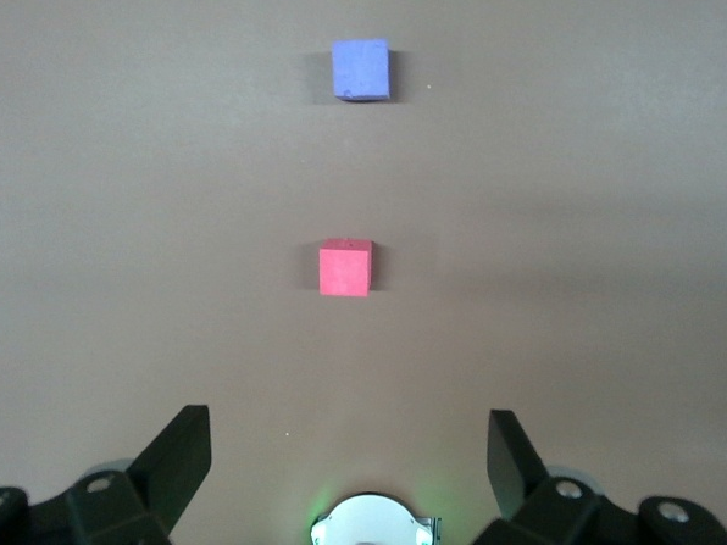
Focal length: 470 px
Input: quick one: wrist camera frame, up or down for the fingers to point at the pinkish-red block
A. up
B. down
Output: A
Input: does the tool need to go right to center on the pinkish-red block
A. No
B. Yes
Output: A
Input: How much farther forward along the gripper's axis is the pinkish-red block than the fingertips?
A. 29.3 centimeters
B. 41.7 centimeters
Output: B
